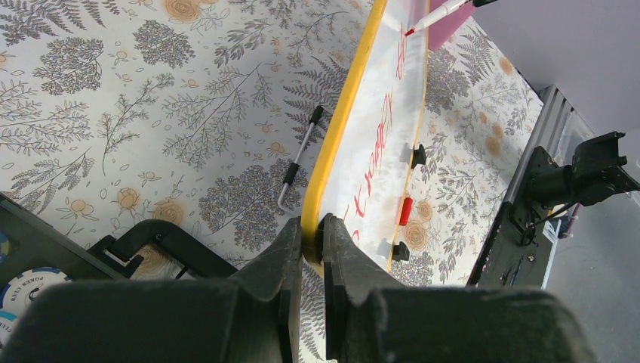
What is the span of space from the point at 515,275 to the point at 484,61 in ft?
1.35

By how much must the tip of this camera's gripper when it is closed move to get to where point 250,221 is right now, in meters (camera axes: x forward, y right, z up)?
(0.202, -0.074, -0.021)

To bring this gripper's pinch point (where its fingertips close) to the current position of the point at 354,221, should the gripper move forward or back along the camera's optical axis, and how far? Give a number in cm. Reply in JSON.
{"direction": "forward", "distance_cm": 4.6}

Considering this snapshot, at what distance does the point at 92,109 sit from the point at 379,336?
37.4 centimetres

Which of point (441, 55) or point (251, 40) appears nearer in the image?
point (251, 40)

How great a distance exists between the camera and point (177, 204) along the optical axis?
32.4 centimetres

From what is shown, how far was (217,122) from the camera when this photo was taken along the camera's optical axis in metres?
0.37

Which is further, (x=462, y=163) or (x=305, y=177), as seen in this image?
(x=462, y=163)

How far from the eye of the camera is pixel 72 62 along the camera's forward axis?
0.32 metres

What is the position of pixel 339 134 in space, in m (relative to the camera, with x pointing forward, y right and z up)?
(0.142, 0.008, 0.022)

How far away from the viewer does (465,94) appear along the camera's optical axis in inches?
22.94

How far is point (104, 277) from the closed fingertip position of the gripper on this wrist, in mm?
189

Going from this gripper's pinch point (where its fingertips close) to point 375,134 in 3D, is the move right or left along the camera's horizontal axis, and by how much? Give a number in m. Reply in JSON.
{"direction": "right", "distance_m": 0.038}

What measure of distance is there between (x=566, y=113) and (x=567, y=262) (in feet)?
1.17

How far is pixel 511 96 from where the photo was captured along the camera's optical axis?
65.1 cm

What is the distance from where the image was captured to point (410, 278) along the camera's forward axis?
1.384 feet

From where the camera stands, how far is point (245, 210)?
352 mm

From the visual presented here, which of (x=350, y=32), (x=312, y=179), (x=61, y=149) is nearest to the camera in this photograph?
(x=312, y=179)

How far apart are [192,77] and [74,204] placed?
0.18 meters

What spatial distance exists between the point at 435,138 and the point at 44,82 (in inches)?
19.36

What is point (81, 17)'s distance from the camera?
1.089ft

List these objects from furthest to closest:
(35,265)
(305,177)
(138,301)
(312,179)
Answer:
(305,177) → (35,265) → (312,179) → (138,301)

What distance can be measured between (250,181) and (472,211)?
0.35 meters

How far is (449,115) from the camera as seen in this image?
21.54 inches

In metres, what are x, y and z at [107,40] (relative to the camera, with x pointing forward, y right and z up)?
(0.337, -0.225, 0.152)

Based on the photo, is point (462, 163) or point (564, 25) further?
point (564, 25)

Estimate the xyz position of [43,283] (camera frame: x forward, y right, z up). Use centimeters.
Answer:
(22.4, -19.5, -6.9)
